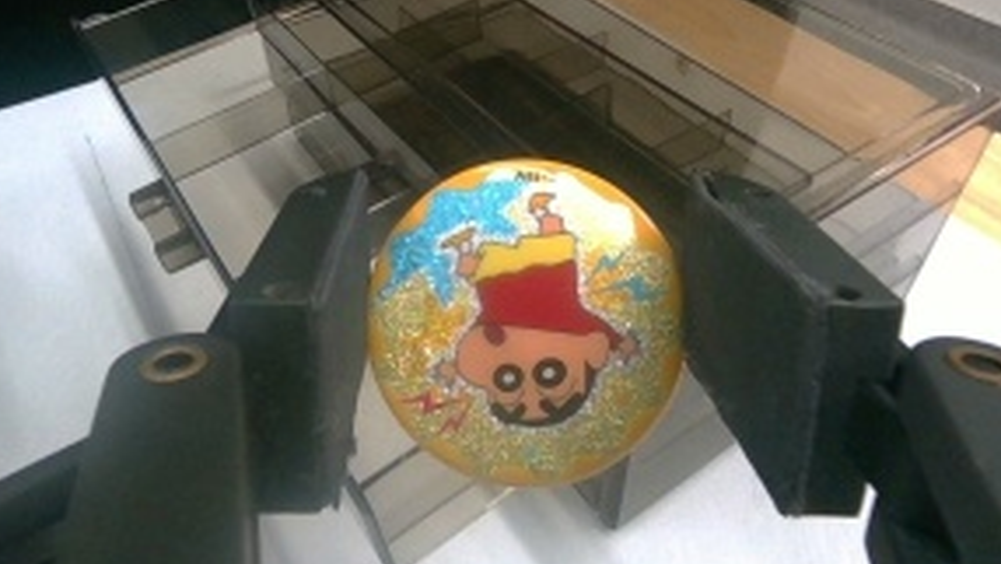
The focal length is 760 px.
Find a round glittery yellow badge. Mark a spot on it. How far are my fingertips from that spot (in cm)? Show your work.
Where the fingertips would meet: at (520, 232), depth ~ 11.2 cm
Round glittery yellow badge: at (526, 338), depth ~ 8.6 cm
Forward = object depth - fingertip depth = 8.6 - 11.2 = -2.6 cm
Right of the fingertips ~ -0.1 cm
Down from the fingertips ~ 1.0 cm
Total distance = sqrt(forward**2 + right**2 + down**2) = sqrt((-2.6)**2 + (-0.1)**2 + 1.0**2) = 2.8 cm
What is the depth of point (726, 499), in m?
0.229
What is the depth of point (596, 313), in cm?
8.6
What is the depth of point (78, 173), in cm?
36.1
